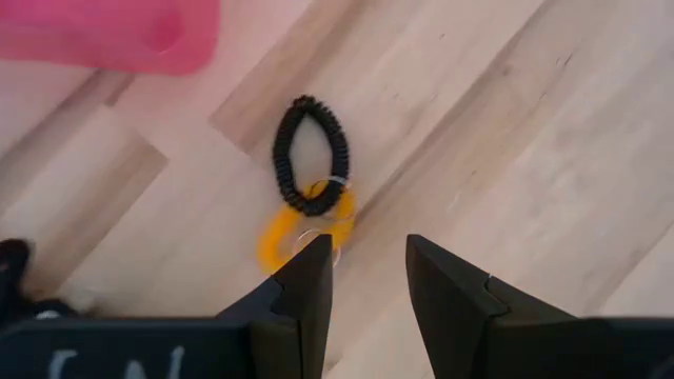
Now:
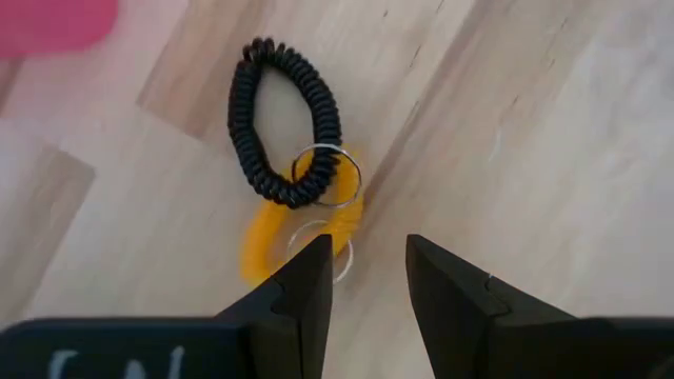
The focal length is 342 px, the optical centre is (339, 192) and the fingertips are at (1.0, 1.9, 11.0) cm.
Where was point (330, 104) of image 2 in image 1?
[345, 151]
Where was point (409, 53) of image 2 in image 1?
[407, 125]
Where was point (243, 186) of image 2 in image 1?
[271, 193]
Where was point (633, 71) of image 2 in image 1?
[557, 169]
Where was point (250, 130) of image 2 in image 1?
[286, 156]
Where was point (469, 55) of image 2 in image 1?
[447, 135]
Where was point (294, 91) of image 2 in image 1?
[323, 135]
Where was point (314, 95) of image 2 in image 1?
[336, 143]
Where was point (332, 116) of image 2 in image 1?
[345, 159]
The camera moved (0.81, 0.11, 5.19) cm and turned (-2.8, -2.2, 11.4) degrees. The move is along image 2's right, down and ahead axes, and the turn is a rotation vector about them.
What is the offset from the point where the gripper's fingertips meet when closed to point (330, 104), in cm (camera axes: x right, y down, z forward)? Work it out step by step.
In image 1: (345, 151)
Lens distortion: small
Corrected for the turn = (345, 151) rotated by (2.8, 2.2, -11.4) degrees = (348, 132)
Parallax in y = 132 - 104 = 28 px
Pixels from centre = 132 - 192 = -60 px
Depth = (focal length * move down - pixels from centre * move ahead) / parallax = (342 * 0.11 - (-60) * 5.19) / 28 = (37.62 - (-311.4)) / 28 = 349.02 / 28 = 12.5 cm
Right of the camera = (x - centre x) * depth / focal length = (330 - 339) * 12.5 / 342 = -0.3 cm
Down from the camera = (y - centre y) * depth / focal length = (104 - 192) * 12.5 / 342 = -3.2 cm
From the fingertips = (right, down, depth) - fingertips = (-0.3, -3.2, 12.5) - (1.0, 1.9, 11.0) = (-1.3, -5.1, 1.5) cm
Between the fingers? no
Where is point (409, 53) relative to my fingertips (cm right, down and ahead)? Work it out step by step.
In image 1: (407, 125)
Lens distortion: small
Corrected for the turn = (407, 125) rotated by (2.8, 2.2, -11.4) degrees = (405, 93)
Parallax in y = 93 - 53 = 40 px
Pixels from centre = 93 - 192 = -99 px
Depth = (focal length * move down - pixels from centre * move ahead) / parallax = (342 * 0.11 - (-99) * 5.19) / 40 = (37.62 - (-513.81)) / 40 = 551.43 / 40 = 13.8 cm
Right of the camera = (x - centre x) * depth / focal length = (409 - 339) * 13.8 / 342 = 2.8 cm
Down from the camera = (y - centre y) * depth / focal length = (53 - 192) * 13.8 / 342 = -5.6 cm
From the fingertips = (right, down, depth) - fingertips = (2.8, -5.6, 13.8) - (1.0, 1.9, 11.0) = (1.8, -7.5, 2.8) cm
Between the fingers? no
